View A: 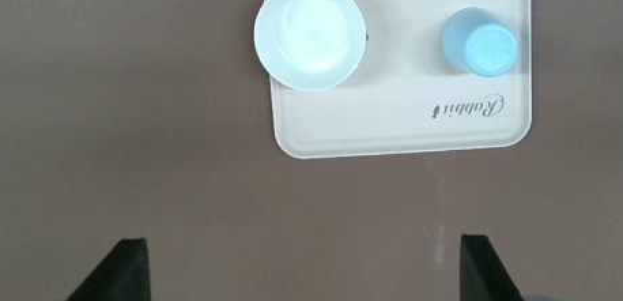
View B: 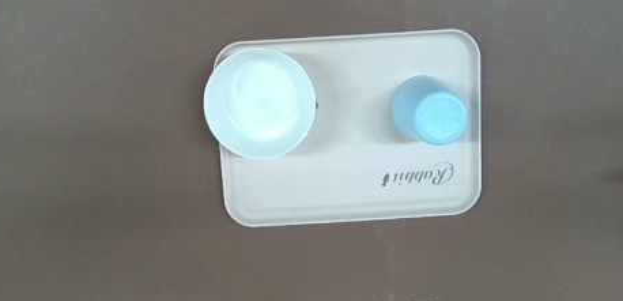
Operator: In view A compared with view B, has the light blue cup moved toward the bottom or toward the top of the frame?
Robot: toward the top
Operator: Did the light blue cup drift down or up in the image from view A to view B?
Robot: down
